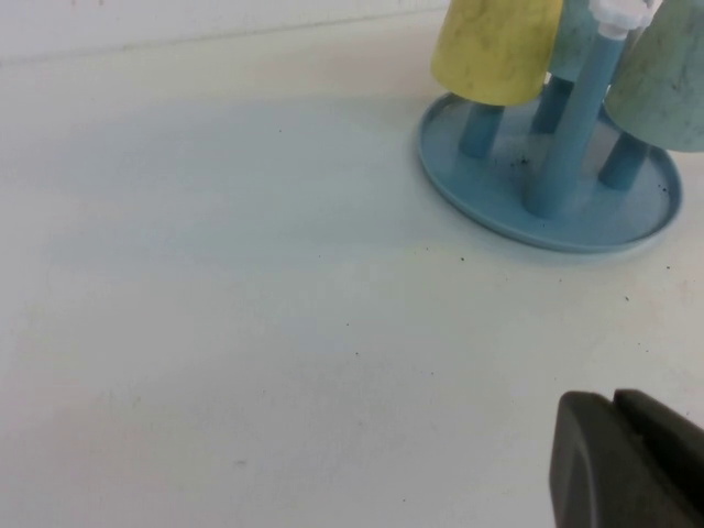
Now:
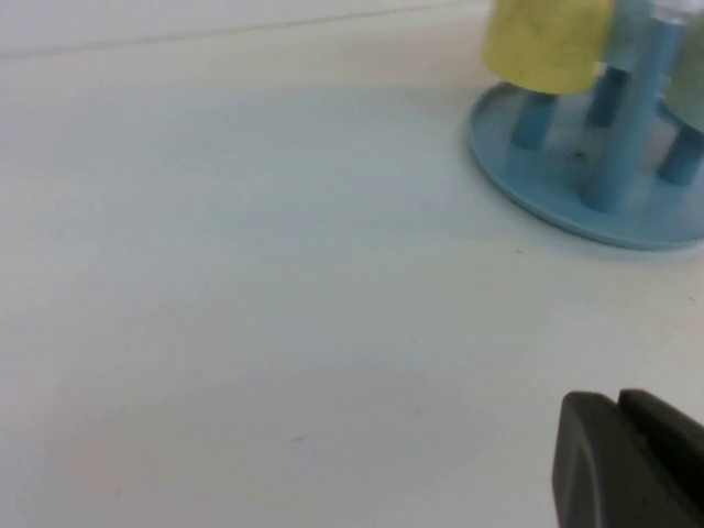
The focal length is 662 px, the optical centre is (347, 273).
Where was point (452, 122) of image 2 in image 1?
[403, 129]
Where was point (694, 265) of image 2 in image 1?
[633, 268]
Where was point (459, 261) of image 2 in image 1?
[411, 268]
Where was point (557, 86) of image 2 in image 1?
[503, 98]
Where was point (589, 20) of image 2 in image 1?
[531, 35]
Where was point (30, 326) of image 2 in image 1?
out of view
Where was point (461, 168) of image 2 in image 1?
[412, 176]
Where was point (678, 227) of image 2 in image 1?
[617, 231]
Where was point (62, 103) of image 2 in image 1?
out of view
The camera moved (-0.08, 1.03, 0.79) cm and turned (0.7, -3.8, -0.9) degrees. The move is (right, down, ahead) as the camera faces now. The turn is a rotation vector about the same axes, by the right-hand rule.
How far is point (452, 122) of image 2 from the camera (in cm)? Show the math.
In image 1: (403, 129)
Lens distortion: small
Corrected for the turn = (403, 129) rotated by (-0.7, 3.8, 0.9) degrees = (450, 138)
Parallax in y = 138 - 122 = 16 px
Pixels from centre = 138 - 273 = -135 px
Depth = (focal length * move down - pixels from centre * move ahead) / parallax = (662 * 1.03 - (-135) * 0.79) / 16 = (681.86 - (-106.65)) / 16 = 788.51 / 16 = 49.3 cm
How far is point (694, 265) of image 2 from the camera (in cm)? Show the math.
In image 1: (633, 268)
Lens distortion: small
Corrected for the turn = (633, 268) rotated by (-0.7, 3.8, 0.9) degrees = (687, 281)
Parallax in y = 281 - 265 = 16 px
Pixels from centre = 281 - 273 = 8 px
Depth = (focal length * move down - pixels from centre * move ahead) / parallax = (662 * 1.03 - 8 * 0.79) / 16 = (681.86 - 6.32) / 16 = 675.54 / 16 = 42.2 cm
